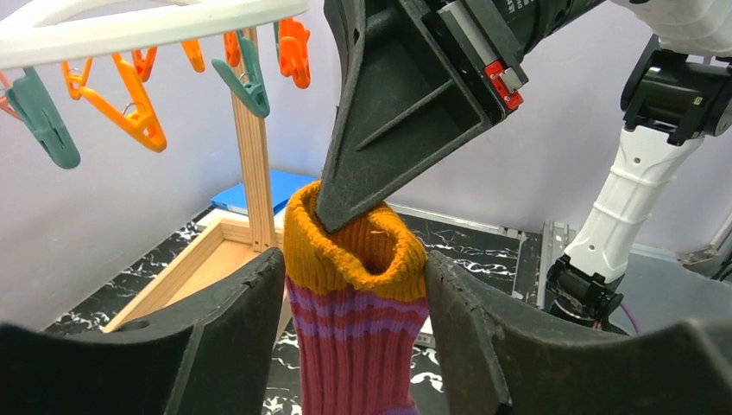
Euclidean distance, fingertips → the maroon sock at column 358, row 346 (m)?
0.039
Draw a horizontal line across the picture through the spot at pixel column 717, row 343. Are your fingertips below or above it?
above
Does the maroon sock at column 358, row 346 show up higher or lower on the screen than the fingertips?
lower
